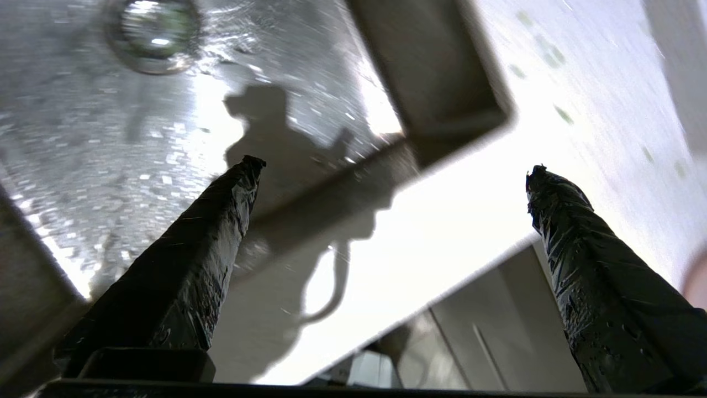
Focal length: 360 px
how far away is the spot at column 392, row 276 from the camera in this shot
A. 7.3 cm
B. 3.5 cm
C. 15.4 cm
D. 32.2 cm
D.
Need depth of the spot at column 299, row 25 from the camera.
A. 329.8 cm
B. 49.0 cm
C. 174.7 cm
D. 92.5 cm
B.
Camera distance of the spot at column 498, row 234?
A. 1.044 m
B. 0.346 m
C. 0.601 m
B.
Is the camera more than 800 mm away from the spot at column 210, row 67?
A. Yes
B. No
B.
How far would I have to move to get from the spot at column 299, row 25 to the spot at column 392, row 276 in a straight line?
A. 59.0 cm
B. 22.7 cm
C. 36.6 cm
C.
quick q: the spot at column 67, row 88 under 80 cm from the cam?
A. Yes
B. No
A.
